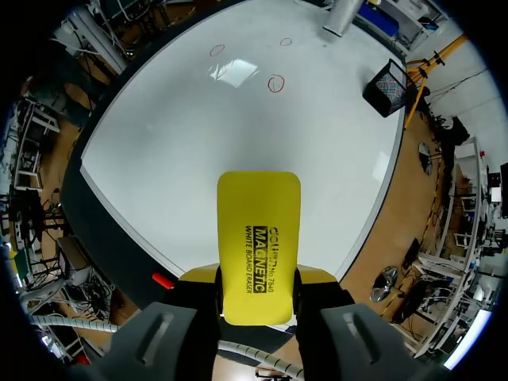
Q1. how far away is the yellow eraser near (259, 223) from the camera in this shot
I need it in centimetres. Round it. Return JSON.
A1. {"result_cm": 10}

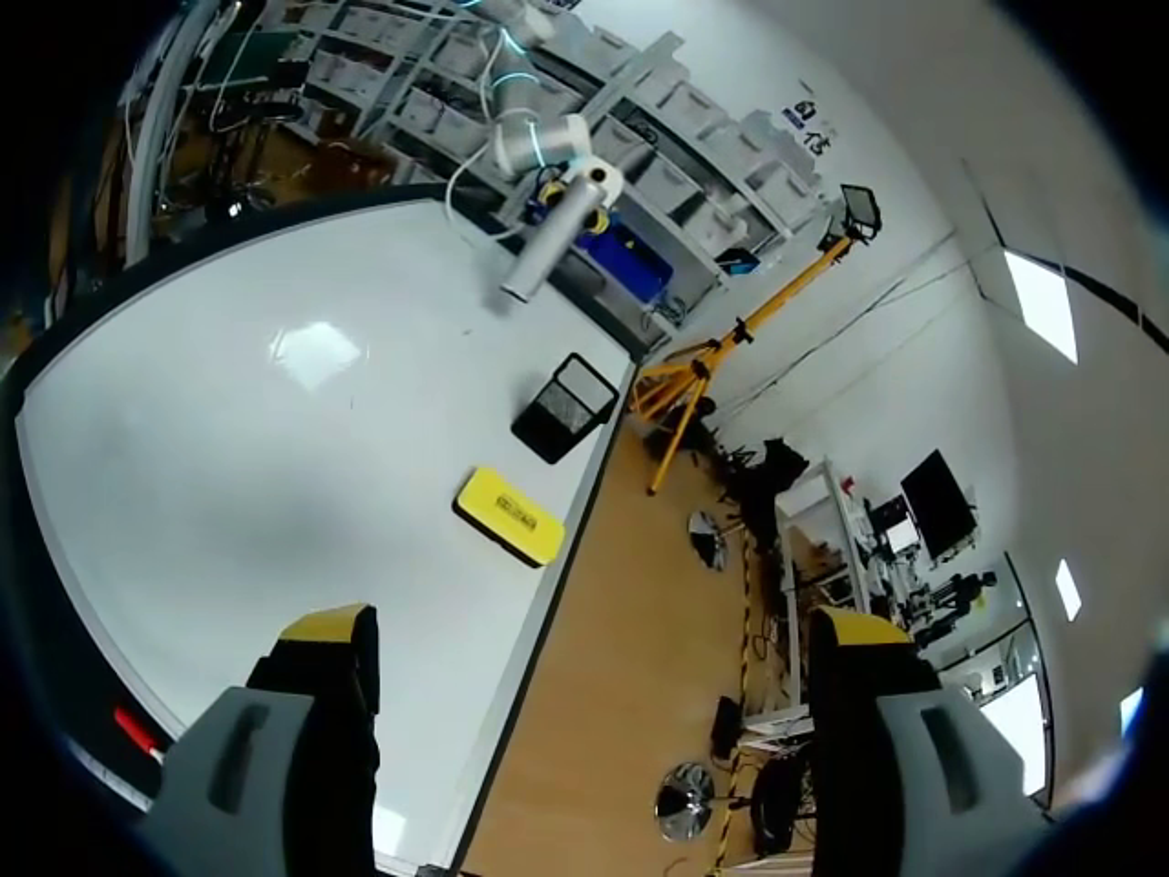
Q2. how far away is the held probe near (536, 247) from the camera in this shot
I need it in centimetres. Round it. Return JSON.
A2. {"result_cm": 44}

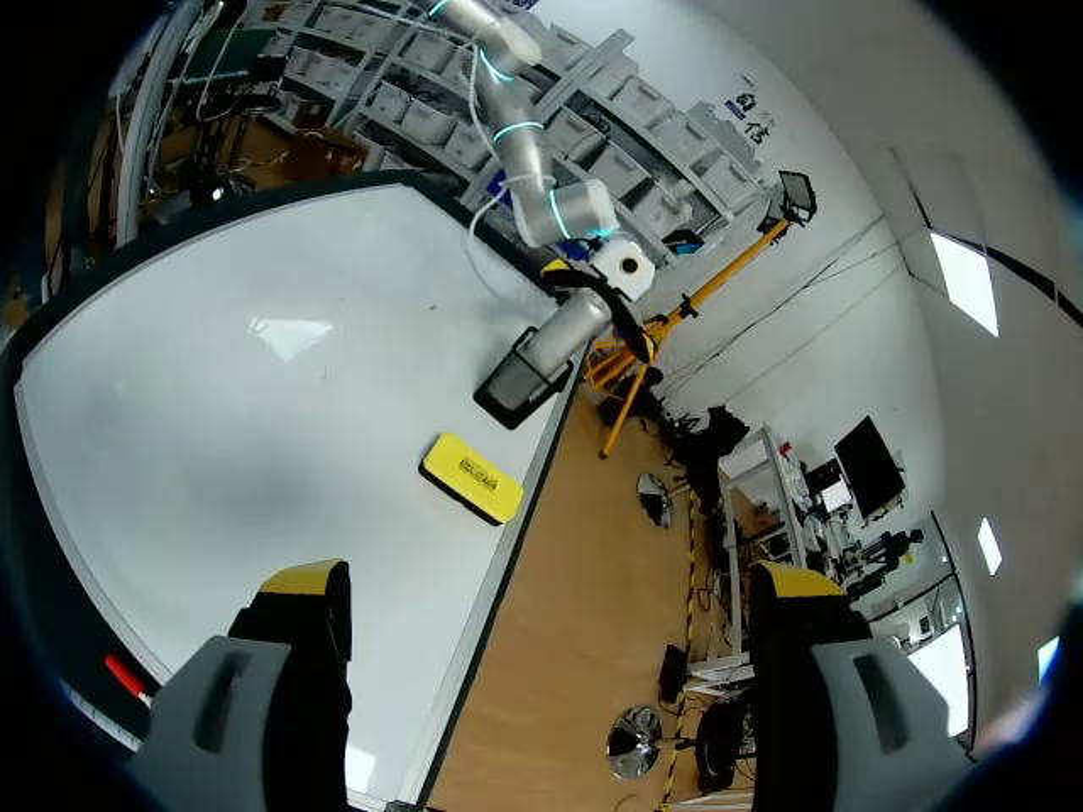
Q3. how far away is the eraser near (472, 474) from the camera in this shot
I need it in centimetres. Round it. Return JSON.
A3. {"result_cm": 36}

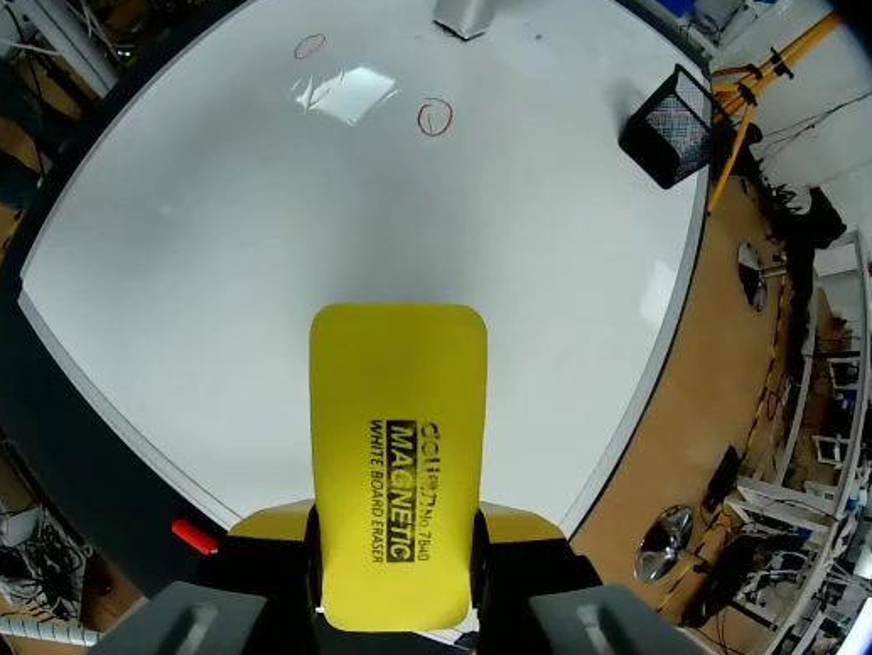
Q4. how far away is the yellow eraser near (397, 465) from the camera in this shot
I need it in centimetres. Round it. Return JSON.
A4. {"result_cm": 9}

